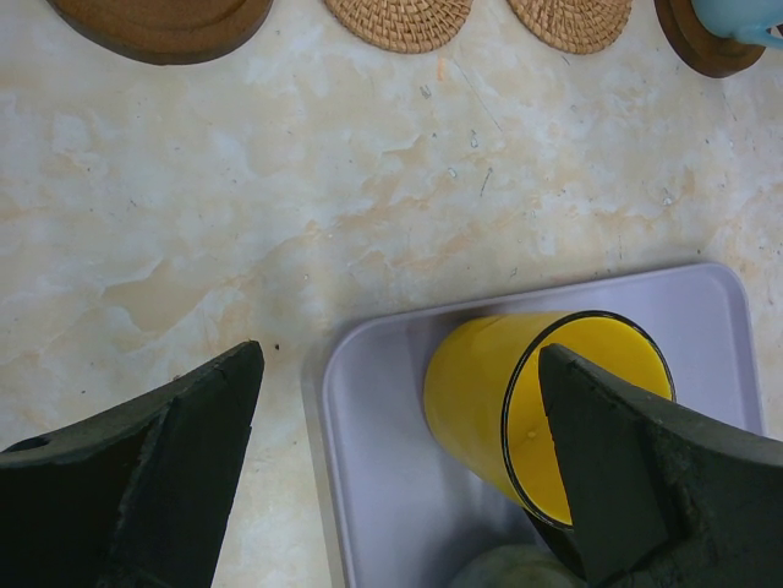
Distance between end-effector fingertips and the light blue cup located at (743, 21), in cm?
34.6
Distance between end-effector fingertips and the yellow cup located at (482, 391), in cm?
5.8
